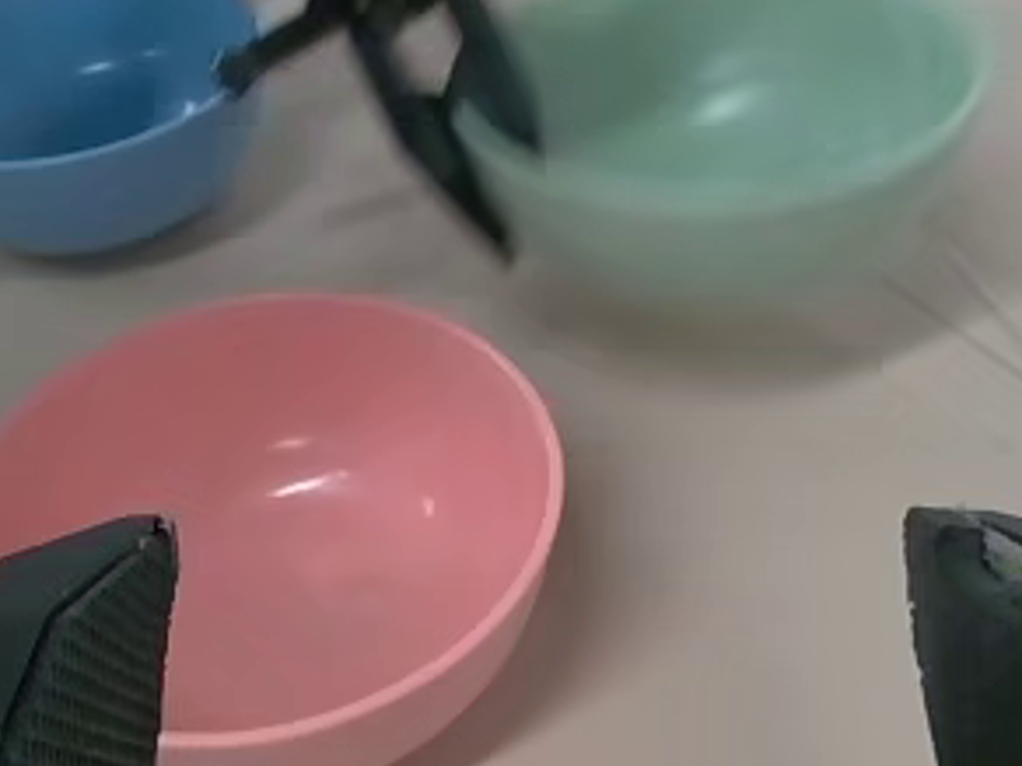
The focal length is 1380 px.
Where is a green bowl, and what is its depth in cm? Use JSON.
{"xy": [757, 117], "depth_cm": 41.0}
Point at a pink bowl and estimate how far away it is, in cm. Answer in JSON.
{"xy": [351, 466], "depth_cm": 35.8}
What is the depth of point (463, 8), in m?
0.353
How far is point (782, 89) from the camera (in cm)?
40.8
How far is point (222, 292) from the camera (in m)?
0.428
